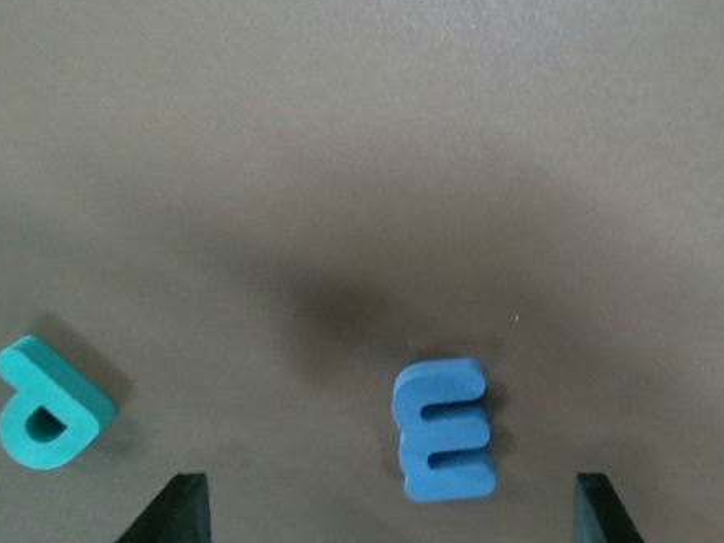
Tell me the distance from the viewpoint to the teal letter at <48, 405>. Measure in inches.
Maybe 6.4in.
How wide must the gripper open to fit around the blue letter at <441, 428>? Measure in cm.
Something like 2.4cm.
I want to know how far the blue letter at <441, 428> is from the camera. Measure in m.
0.166m, roughly.
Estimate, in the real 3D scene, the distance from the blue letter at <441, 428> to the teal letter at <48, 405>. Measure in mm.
It's about 101mm.
